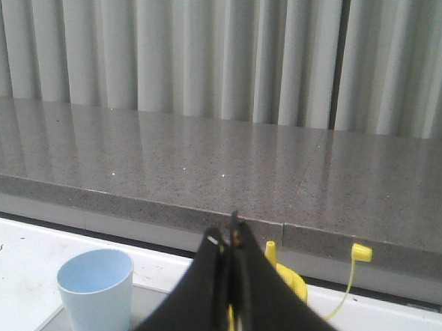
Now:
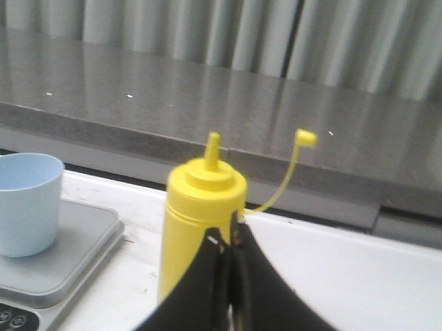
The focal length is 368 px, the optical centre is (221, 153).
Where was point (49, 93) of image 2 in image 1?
[112, 174]
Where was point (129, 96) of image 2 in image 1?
[184, 168]
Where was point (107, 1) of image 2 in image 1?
[158, 73]
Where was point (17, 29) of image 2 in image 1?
[79, 105]
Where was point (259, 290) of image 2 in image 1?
on the gripper
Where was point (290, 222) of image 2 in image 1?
[355, 299]
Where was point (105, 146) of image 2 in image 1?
[165, 224]
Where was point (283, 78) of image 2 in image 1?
[331, 130]
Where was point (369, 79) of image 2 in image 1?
[422, 125]
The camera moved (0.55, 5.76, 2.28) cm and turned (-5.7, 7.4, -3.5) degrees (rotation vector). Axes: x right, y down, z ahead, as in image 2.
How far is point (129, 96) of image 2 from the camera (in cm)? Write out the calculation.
Match in image 1: (184, 168)
Lens distortion: small
Without the rotation = (184, 168) rotated by (5.7, -7.4, 3.5) degrees = (135, 127)
Disparity in y = 127 - 96 = 31 px
Pixels from centre = 127 - 153 = -26 px
Depth = (focal length * move down - pixels from centre * move ahead) / disparity = (368 * 5.76 - (-26) * 2.28) / 31 = (2119.68 - (-59.28)) / 31 = 2178.96 / 31 = 70.3 cm
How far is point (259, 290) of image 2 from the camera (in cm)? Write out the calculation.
Match in image 1: it moves with the camera, so can't triangulate
Depth ~ 7.7 cm
